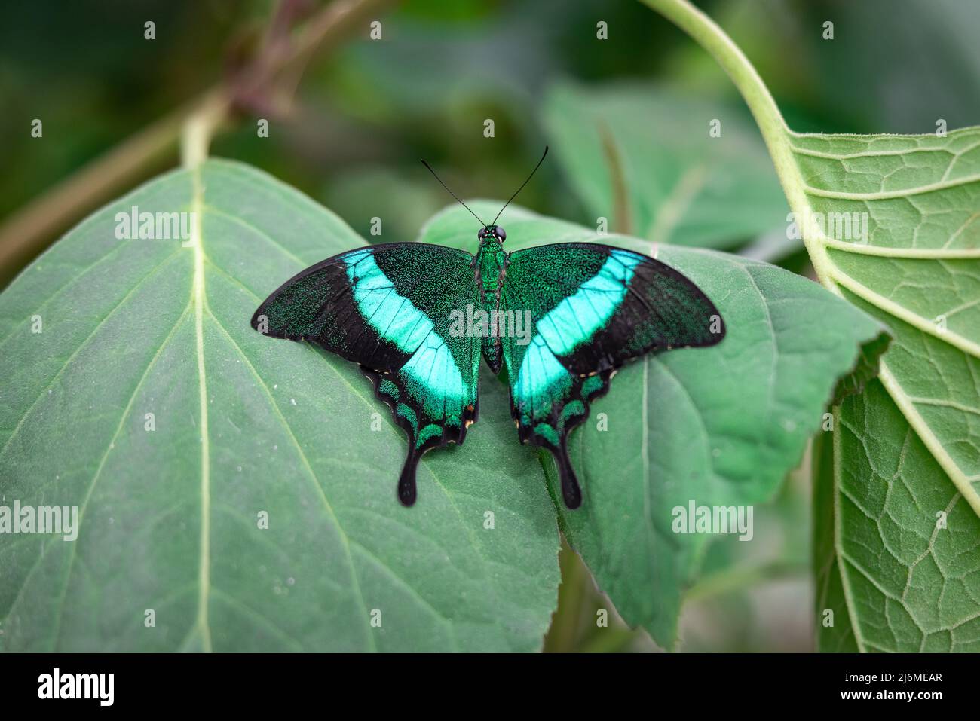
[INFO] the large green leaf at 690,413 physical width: 7.6 centimeters
